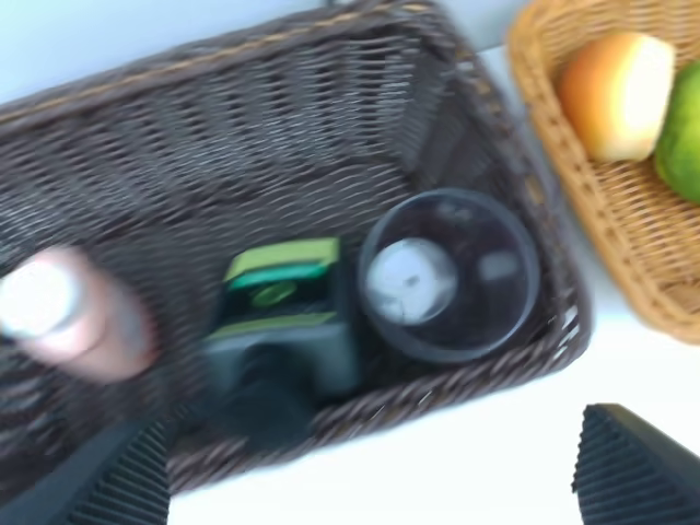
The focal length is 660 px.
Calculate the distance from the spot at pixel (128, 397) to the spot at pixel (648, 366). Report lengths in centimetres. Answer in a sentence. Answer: Measured point to point, the spot at pixel (128, 397) and the spot at pixel (648, 366) are 27.8 centimetres apart.
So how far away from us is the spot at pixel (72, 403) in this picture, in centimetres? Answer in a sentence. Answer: From the lens, the spot at pixel (72, 403) is about 36.0 centimetres away.
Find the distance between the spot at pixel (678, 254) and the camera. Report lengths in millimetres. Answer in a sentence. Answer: Seen from the camera, the spot at pixel (678, 254) lies at a depth of 377 millimetres.
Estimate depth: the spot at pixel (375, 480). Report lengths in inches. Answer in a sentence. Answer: The depth of the spot at pixel (375, 480) is 13.0 inches.
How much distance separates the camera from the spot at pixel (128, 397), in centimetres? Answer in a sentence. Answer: The spot at pixel (128, 397) lies at roughly 36.0 centimetres from the camera.
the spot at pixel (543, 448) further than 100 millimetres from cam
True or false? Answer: True
